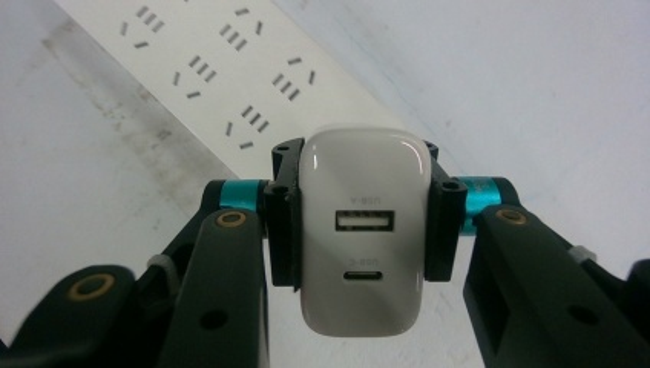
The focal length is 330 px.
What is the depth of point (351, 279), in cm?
9.7
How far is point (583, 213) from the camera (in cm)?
22.1
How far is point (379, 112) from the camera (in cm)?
18.9
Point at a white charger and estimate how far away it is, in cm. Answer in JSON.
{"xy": [364, 172], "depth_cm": 9.2}
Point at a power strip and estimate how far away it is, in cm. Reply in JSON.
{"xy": [224, 59], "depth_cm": 18.8}
